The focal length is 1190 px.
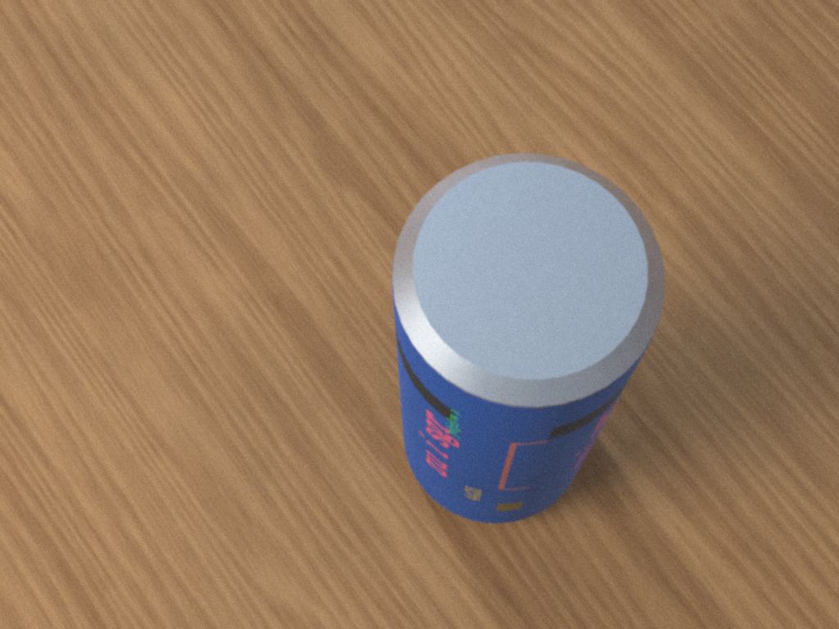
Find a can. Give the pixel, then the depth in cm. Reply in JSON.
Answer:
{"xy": [518, 328], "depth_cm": 22.3}

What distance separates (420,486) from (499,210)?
0.452ft

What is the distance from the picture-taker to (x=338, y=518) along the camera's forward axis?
1.134 ft

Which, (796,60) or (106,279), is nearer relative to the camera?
(106,279)

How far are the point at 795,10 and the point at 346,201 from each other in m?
0.17

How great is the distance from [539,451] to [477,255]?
0.05 m

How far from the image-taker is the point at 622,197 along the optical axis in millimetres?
234

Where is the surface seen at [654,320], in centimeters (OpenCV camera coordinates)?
(4.5, 0.1, 22.7)

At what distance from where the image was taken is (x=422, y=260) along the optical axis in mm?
228

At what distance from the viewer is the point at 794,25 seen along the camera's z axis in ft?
1.32

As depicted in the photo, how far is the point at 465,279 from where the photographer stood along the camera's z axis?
22.7 centimetres

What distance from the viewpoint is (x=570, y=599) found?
0.34 meters

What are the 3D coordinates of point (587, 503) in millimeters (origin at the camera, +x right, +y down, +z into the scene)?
(49, 55, 347)

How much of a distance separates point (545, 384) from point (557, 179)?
42 millimetres

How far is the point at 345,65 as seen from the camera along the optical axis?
39.7 cm

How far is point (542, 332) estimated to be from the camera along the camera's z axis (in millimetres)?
223

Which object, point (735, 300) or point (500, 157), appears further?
point (735, 300)

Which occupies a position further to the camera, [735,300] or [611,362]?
[735,300]
